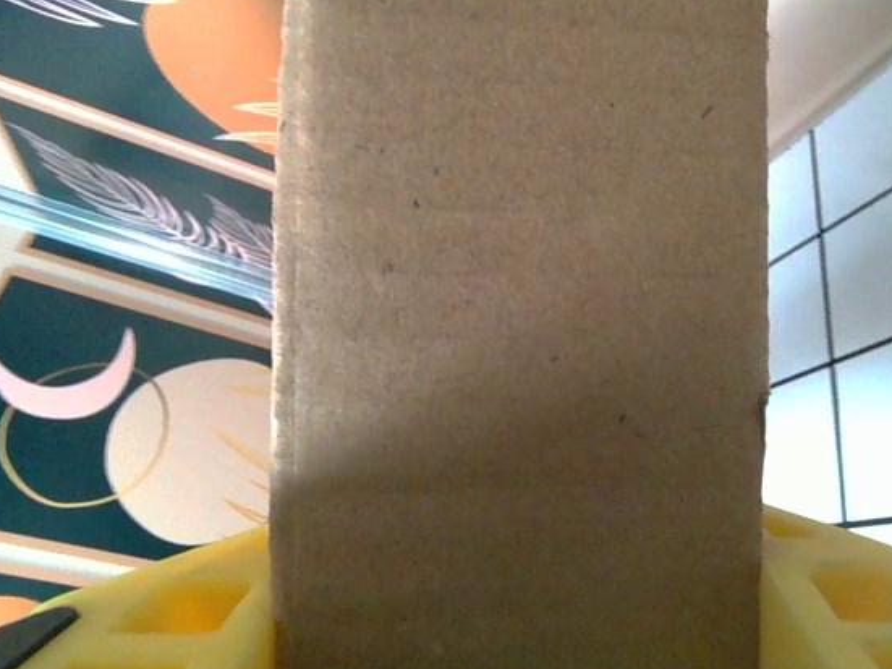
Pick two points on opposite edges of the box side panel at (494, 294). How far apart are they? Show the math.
Actual size ≈ 5.2 cm
Endpoints: (277, 293), (766, 297)
Apparent size = √((766 − 277)² + (297 − 293)²) = 489 px
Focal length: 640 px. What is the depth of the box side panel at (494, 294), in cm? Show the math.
Distance = focal length × actual size ÷ apparent size = 640 × 5.2 ÷ 489 = 6.8 cm
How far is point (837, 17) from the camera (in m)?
0.443
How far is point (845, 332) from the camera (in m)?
0.401
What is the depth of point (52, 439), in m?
0.810
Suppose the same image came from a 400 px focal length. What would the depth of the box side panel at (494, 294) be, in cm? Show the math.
Distance = focal length × actual size ÷ apparent size = 400 × 5.2 ÷ 489 = 4.3 cm
